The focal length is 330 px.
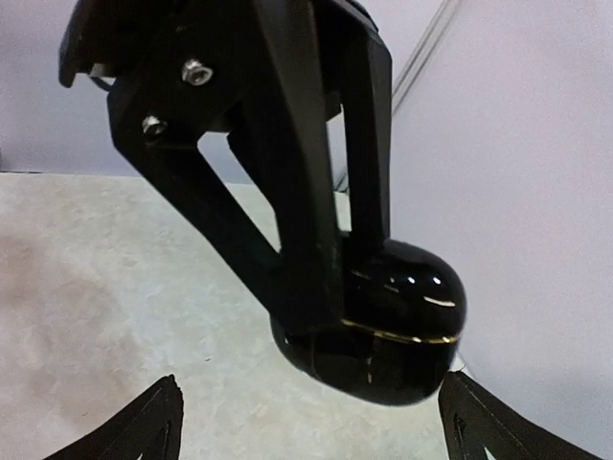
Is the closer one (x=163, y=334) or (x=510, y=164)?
(x=163, y=334)

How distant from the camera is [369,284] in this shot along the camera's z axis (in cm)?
6.8

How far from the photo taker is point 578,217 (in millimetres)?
360

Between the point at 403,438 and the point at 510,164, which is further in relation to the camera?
the point at 510,164

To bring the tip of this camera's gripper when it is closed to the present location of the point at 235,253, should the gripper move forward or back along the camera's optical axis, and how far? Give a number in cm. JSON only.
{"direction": "back", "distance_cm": 1.8}

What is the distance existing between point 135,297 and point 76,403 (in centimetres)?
14.2

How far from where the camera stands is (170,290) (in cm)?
36.1

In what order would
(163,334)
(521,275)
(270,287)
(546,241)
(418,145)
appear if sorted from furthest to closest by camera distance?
(418,145) > (521,275) > (546,241) > (163,334) > (270,287)

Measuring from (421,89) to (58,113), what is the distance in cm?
65.1

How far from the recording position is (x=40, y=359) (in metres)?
0.225

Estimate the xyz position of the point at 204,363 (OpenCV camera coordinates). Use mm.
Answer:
(-110, 143, 316)

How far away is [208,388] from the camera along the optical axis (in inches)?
11.66

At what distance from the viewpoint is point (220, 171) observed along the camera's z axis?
1.980ft

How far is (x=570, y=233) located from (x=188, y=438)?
54.4cm

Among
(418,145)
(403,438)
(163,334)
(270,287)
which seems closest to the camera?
(270,287)

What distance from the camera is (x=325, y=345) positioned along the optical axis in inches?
2.85

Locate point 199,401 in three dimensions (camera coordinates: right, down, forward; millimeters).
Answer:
(-108, 171, 282)

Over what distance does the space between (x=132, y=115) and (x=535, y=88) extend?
56.5 cm

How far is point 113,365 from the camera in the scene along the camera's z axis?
26.4cm

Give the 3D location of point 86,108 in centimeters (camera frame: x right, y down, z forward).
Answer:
(-33.0, -17.9, 38.8)

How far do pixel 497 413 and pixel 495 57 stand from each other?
1.957 feet

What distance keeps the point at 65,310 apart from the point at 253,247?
32.8cm

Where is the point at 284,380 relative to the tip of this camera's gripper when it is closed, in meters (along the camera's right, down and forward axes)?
(-0.027, 0.119, 0.248)

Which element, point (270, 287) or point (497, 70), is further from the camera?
point (497, 70)

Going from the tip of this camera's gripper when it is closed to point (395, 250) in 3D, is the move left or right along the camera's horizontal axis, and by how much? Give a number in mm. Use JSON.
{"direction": "right", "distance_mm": 19}

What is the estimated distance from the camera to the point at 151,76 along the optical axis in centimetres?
6.3

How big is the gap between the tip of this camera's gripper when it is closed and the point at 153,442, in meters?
0.051
